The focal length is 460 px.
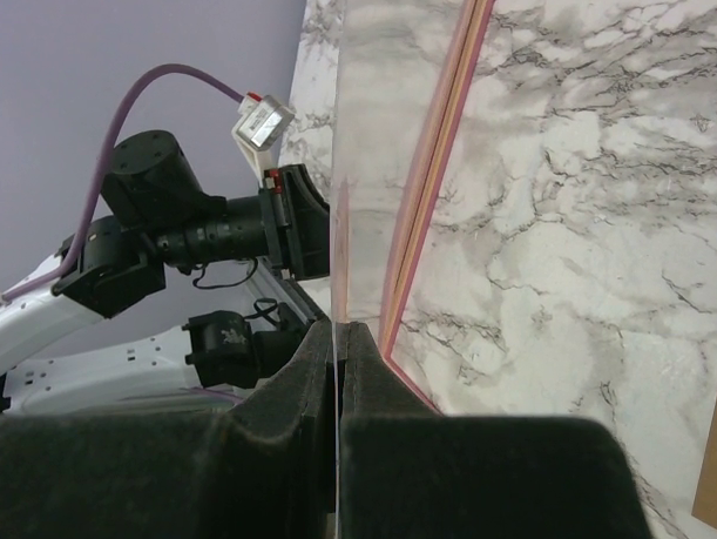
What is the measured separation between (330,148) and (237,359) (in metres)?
0.29

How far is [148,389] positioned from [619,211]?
1.640 feet

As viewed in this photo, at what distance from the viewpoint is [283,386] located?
0.09 meters

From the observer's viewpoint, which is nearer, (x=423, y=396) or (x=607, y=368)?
(x=607, y=368)

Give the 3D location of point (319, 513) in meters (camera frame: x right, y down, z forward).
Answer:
(-0.006, 0.037, 0.069)

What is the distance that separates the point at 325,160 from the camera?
23.78 inches

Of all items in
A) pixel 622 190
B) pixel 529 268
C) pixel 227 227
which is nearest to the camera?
pixel 622 190

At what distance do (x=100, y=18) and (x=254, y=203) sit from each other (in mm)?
448

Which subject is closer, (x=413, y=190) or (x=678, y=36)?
(x=678, y=36)

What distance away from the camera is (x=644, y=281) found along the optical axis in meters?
0.25

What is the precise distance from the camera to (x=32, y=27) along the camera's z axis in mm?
603

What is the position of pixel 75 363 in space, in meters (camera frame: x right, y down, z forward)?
(-0.316, 0.105, 0.512)

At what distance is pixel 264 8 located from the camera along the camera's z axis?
71.5 centimetres

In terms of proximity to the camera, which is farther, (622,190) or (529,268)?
(529,268)

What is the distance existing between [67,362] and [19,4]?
1.521 feet

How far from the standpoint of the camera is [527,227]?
0.32 m

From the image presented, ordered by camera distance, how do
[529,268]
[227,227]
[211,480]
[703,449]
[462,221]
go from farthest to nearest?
[227,227]
[462,221]
[529,268]
[703,449]
[211,480]

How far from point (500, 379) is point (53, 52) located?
2.297 ft

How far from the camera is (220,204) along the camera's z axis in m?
0.41

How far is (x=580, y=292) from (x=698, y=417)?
88mm

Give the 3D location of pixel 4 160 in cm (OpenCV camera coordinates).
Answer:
(-49.3, -15.2, 63.7)

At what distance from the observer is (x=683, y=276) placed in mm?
232

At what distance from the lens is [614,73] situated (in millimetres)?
269
